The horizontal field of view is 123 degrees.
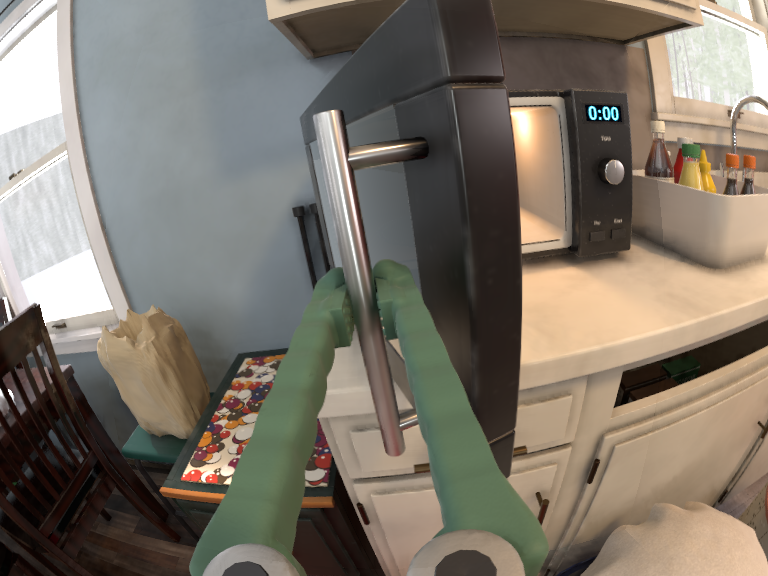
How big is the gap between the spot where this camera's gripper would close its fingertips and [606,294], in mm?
404

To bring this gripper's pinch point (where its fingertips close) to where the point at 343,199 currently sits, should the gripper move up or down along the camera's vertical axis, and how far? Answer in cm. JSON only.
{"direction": "up", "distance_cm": 3.4}

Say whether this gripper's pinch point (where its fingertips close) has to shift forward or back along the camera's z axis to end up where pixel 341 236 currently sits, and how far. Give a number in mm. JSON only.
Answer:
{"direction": "back", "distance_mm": 34}

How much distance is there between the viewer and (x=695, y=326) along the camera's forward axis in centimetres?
32.3

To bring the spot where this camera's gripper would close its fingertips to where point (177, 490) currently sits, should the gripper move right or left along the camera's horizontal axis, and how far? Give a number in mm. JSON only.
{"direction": "left", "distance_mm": 363}

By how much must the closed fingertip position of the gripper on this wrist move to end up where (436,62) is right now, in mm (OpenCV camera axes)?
(28, -82, -62)

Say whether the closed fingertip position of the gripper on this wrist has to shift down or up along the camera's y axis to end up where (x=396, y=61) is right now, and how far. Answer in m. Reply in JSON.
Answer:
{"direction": "up", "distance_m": 0.103}

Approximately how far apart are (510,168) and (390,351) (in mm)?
207

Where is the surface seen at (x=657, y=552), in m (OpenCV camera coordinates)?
(0.398, 0.385, 0.307)

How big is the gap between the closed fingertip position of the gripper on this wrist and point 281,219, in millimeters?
794

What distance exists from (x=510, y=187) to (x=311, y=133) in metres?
0.319

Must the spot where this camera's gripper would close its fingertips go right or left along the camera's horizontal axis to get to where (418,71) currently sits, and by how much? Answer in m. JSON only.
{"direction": "right", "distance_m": 0.023}

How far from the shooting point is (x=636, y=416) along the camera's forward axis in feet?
1.369

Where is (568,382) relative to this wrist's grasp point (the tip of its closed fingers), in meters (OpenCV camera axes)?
(0.224, 0.110, 0.196)

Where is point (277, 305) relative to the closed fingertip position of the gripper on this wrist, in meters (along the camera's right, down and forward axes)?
(-0.298, 0.050, 0.825)

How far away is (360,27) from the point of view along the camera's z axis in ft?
1.974

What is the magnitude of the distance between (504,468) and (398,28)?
0.246m

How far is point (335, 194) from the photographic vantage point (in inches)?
5.19

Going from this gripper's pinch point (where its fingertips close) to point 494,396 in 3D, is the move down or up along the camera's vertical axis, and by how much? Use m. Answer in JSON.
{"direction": "down", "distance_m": 0.053}

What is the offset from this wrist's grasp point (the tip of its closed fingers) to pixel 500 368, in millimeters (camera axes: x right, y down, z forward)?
(65, 38, -11)
